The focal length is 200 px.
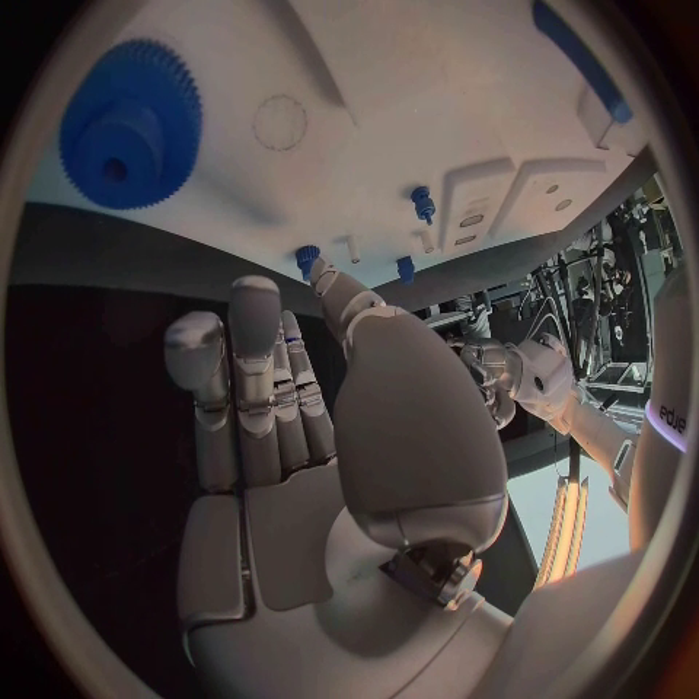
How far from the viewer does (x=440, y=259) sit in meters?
0.243

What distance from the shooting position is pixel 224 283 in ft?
0.591

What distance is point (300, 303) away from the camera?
0.308 metres

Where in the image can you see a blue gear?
(128,130)

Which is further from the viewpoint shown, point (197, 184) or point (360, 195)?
point (360, 195)

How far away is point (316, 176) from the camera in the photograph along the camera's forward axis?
0.305 feet

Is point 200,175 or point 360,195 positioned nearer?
point 200,175

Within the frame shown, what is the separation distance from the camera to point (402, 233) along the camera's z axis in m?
0.170

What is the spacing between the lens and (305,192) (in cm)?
10.2

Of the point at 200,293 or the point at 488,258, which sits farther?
the point at 488,258

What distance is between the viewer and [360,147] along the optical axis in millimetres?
80

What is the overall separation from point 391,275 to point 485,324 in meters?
1.518

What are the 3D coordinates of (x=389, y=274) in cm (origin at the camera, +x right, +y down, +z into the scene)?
(6.4, -8.4, 26.5)

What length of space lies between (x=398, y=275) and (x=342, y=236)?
14.5 cm

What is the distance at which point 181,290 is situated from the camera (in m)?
0.160

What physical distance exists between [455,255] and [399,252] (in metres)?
0.090

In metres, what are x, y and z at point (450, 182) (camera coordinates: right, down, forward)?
(0.074, -0.092, 0.105)

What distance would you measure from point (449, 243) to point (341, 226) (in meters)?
0.126
